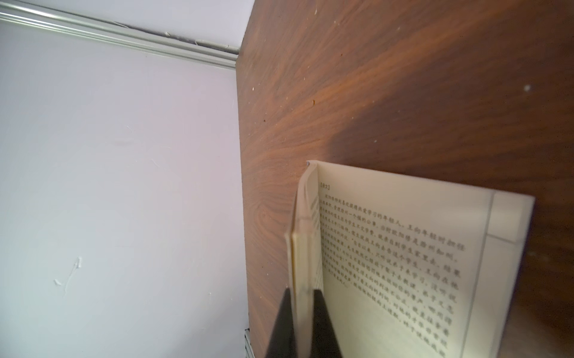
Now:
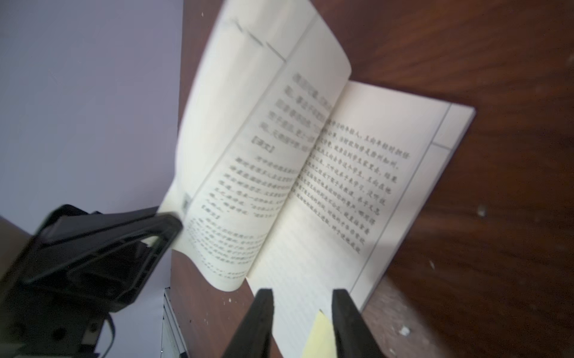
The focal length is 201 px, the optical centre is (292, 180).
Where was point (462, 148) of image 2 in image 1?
moved
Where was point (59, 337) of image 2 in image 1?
out of view
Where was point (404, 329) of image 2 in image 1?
out of view
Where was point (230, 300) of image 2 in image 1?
out of view
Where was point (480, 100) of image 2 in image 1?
moved
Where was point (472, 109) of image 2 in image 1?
moved
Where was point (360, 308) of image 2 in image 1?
out of view
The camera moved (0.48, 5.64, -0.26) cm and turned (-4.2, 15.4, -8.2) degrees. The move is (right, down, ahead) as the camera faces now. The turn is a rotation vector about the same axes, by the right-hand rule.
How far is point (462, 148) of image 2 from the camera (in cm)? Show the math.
In image 1: it moved, so can't triangulate
Depth ≈ 8.3 cm
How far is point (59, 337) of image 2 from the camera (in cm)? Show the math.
In image 1: out of view, so can't triangulate
Depth ≈ 14.6 cm
